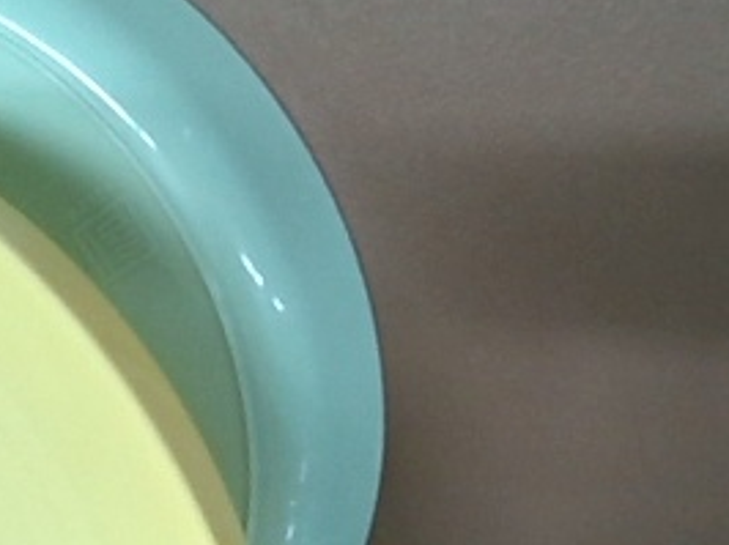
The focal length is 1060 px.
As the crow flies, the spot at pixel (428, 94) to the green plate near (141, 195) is 4.9 centimetres.
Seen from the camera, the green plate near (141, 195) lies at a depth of 17.1 centimetres.
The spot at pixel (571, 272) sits 17.1 centimetres from the camera.
